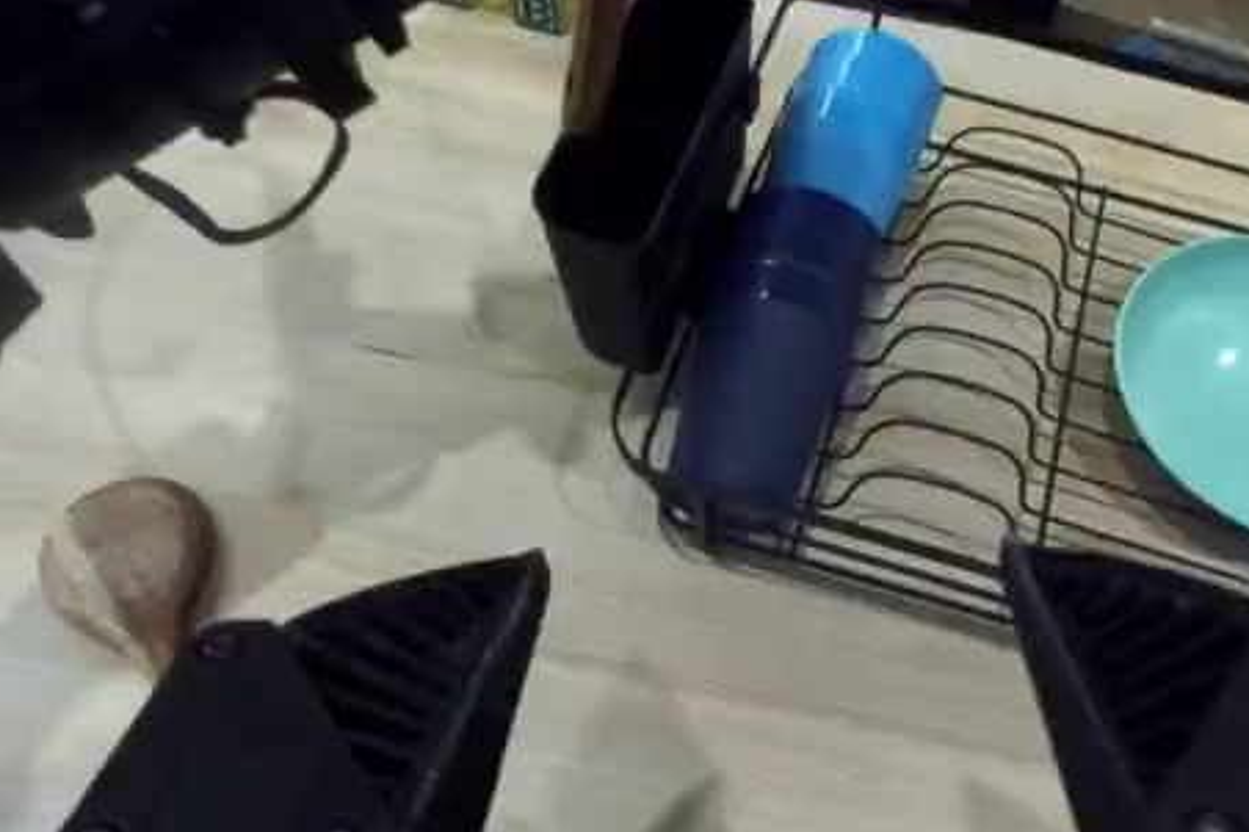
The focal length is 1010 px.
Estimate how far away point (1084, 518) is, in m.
0.489
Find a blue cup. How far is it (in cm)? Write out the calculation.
Position in the image: (855, 123)
Endpoints: (790, 94), (921, 147)
Size in pixels = √((921 − 790)² + (147 − 94)²) = 141 px
Actual size ≈ 6.9 cm
Depth = focal length × actual size ÷ size in pixels = 1010 × 6.9 ÷ 141 = 49.4 cm
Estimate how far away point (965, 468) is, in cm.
49.9
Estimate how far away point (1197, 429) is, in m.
0.498
